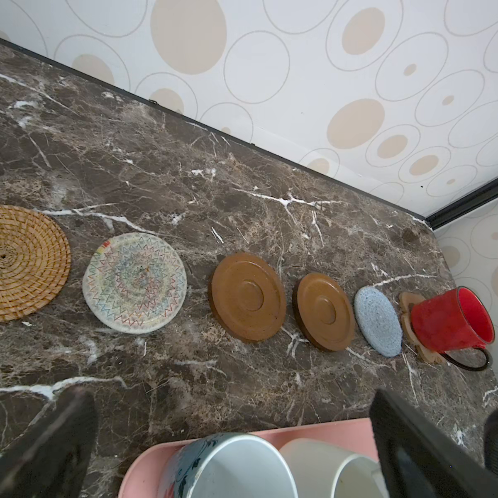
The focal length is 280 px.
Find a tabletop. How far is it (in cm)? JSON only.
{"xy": [142, 172], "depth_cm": 36.9}
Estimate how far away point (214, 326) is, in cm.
32.5
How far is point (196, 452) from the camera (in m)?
0.183
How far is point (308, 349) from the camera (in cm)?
37.7
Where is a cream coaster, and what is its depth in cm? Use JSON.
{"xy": [135, 282], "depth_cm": 29.6}
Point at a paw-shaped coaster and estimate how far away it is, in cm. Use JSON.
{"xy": [407, 300], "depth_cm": 53.1}
